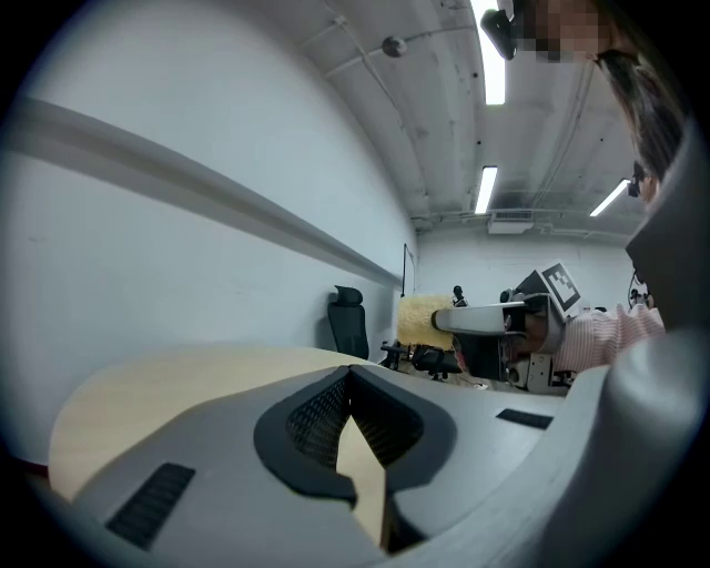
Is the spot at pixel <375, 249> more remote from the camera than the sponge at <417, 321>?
yep

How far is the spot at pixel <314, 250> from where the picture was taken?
3.9 ft

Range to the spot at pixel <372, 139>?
5.7 ft

